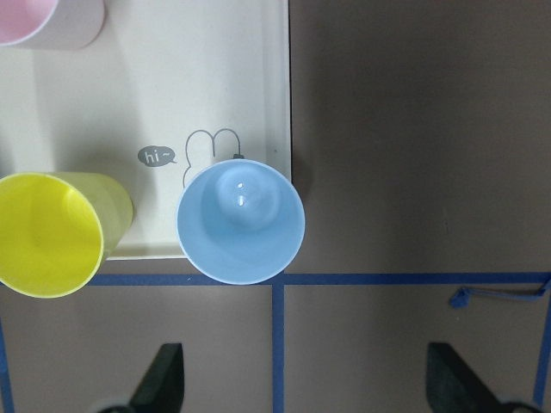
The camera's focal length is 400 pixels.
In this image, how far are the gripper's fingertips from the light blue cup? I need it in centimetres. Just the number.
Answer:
14.3
